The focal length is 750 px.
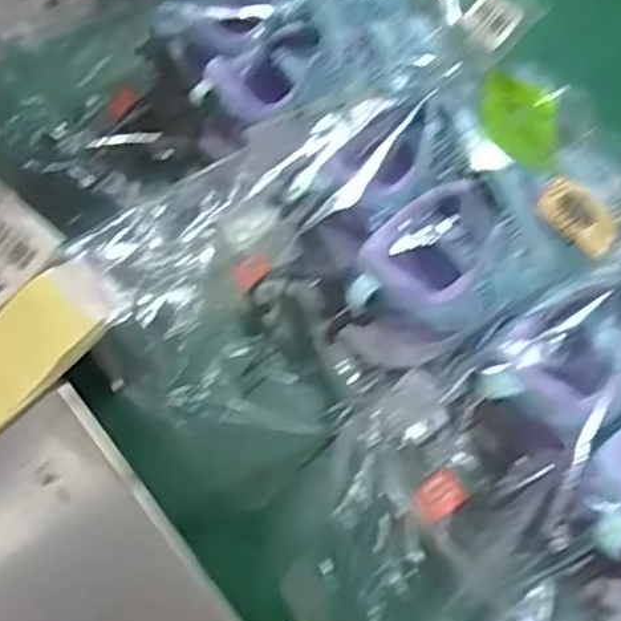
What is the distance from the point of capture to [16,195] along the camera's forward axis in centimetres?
43.5

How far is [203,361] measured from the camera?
0.36 meters

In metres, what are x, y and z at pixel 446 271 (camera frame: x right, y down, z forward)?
(0.070, -0.022, 0.390)

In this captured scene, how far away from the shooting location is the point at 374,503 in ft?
1.10

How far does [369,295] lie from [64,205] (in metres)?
0.19

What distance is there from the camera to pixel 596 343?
0.37 meters

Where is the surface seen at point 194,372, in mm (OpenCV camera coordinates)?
(-56, 28, 363)

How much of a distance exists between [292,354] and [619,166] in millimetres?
230

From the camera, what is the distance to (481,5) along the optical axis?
18.88 inches

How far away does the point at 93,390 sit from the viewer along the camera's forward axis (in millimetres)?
417

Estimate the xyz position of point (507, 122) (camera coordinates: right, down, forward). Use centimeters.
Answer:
(11.7, -11.2, 43.7)

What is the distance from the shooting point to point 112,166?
44.5 cm

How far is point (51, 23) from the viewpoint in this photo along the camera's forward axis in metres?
0.57

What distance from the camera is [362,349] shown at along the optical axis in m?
0.41

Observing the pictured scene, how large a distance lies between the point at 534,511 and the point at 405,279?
0.13m
